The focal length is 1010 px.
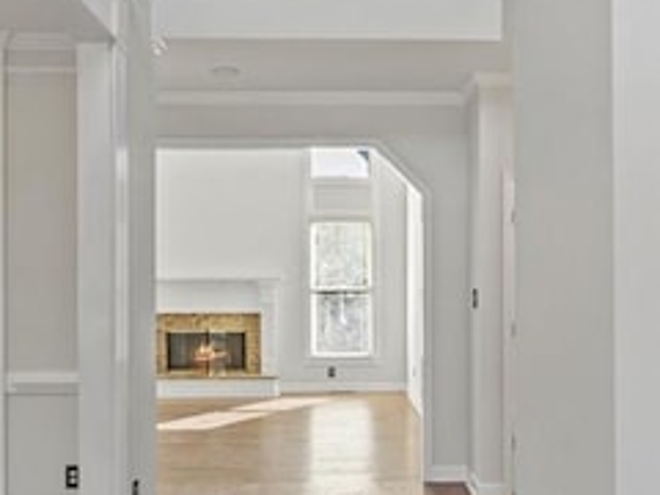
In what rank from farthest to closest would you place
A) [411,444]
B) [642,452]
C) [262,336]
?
[262,336] > [411,444] > [642,452]

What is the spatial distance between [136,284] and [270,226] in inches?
330

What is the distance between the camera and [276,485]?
22.6ft

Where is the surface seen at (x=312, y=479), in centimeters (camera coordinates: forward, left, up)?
(710, 13, -166)

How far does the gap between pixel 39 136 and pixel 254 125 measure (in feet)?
6.62

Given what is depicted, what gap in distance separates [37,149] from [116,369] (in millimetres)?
1462

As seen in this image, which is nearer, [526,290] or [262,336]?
[526,290]

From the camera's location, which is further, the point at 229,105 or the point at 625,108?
the point at 229,105

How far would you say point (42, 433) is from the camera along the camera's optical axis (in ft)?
17.5

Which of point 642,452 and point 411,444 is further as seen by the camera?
point 411,444

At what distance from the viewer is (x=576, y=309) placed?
12.3 ft

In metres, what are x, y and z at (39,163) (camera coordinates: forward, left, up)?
(5.35, 1.51, 0.43)

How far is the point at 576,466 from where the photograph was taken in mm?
3748

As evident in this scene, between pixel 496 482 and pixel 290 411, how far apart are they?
16.8 ft

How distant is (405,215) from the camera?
1294 centimetres

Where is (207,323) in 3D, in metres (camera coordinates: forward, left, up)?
(13.31, 1.61, -1.01)

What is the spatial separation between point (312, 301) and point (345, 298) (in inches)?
18.0

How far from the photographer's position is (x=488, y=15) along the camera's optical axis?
17.6 feet

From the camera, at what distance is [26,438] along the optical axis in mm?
5323

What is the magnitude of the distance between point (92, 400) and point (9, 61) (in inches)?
76.2

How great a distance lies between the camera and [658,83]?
3273mm

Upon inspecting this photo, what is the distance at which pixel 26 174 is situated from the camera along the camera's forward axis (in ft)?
17.5

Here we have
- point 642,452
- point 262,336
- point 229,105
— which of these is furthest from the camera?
point 262,336
